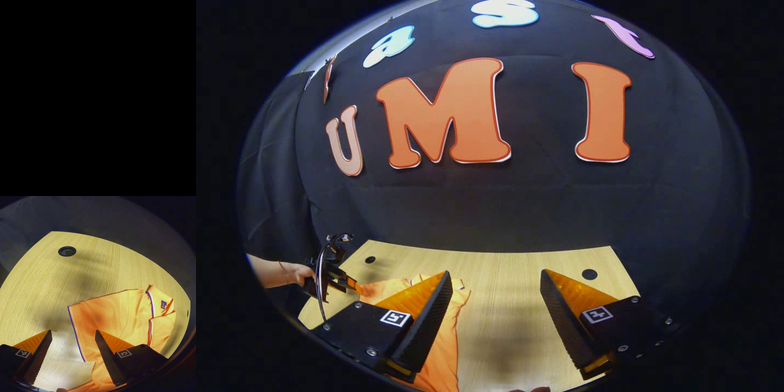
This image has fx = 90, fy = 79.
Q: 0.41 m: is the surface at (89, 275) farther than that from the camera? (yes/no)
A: No.
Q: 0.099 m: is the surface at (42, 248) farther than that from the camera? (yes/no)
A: Yes.
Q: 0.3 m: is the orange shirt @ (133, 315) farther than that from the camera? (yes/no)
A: No.
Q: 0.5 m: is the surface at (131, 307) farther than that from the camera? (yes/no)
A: No.
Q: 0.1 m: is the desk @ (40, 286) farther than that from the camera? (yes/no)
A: Yes.
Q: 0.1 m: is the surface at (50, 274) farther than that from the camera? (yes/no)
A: Yes.
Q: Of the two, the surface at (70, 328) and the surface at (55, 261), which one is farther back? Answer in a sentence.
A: For the surface at (70, 328) versus the surface at (55, 261), the deeper object is the surface at (55, 261).
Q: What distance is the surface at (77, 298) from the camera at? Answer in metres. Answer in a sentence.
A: The surface at (77, 298) lies at roughly 0.191 m from the camera.
